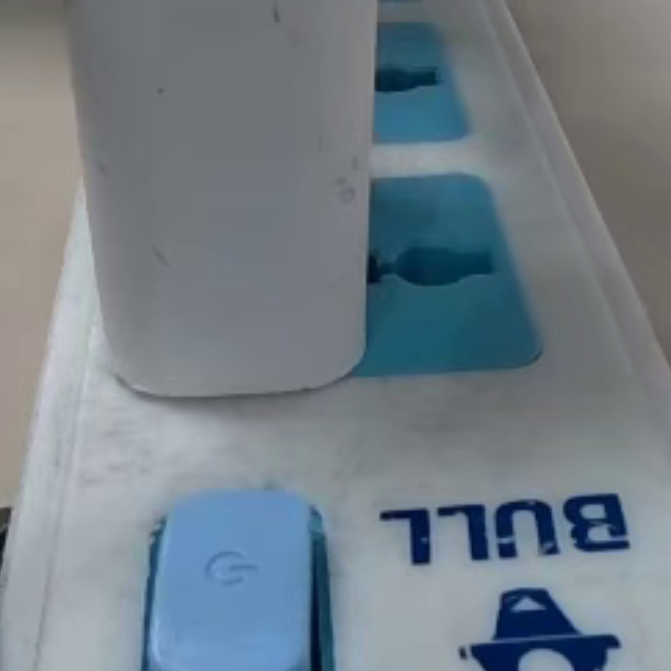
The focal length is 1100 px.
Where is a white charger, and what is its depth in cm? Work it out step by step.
Position in the image: (223, 87)
Edge pixels: (73, 87), (372, 87)
Size in pixels = 372 - 73 = 299 px
True size ≈ 2.1 cm
Distance from the camera = focal length × true size / size in pixels = 1100 × 2.1 / 299 = 7.7 cm
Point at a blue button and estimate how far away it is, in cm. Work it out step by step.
Position in the image: (228, 608)
Edge pixels: (151, 607), (311, 607)
Size in pixels = 311 - 151 = 160 px
True size ≈ 1.0 cm
Distance from the camera = focal length × true size / size in pixels = 1100 × 1.0 / 160 = 6.9 cm
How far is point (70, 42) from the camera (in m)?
0.075
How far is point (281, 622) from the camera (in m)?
0.067
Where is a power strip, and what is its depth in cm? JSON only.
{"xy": [564, 614], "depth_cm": 7.1}
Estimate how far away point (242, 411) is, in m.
0.086
